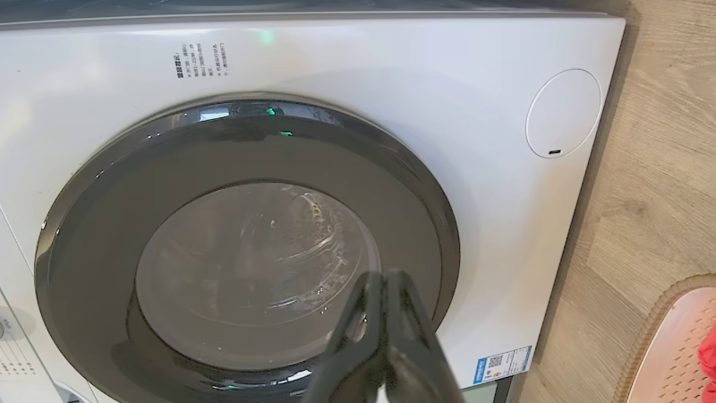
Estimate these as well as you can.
- Estimate the camera's range to the basket. Use cm. Just the number.
= 42.4
- Quick check: how far is the surface at [413, 59] from the surface at [436, 112] (cm)? Just the number.
= 6.9
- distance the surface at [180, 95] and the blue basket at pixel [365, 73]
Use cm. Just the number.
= not visible
- does the camera sit more than 80 cm from the surface at [241, 137]
= no
